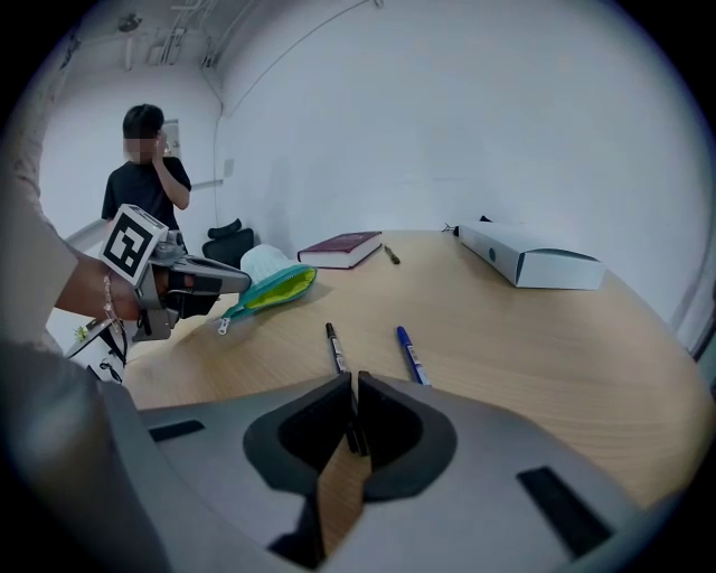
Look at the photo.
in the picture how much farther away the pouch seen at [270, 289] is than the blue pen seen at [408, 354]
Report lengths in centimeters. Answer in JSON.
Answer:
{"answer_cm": 8.3}
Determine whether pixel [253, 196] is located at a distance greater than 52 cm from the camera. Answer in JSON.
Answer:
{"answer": true}
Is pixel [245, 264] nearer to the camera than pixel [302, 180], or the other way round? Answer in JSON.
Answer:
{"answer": "pixel [245, 264]"}
